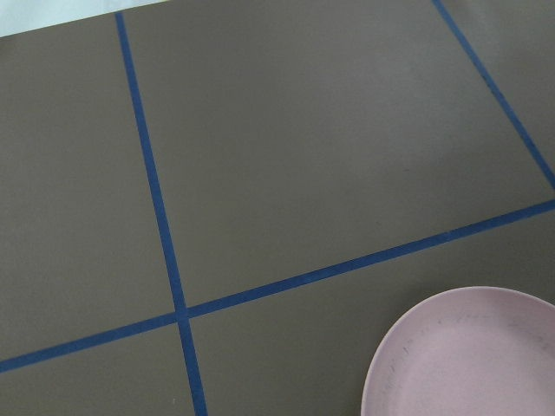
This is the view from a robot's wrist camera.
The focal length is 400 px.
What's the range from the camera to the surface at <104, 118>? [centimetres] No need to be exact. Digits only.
45
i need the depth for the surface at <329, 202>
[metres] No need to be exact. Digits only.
0.42
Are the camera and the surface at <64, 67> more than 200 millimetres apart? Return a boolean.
True
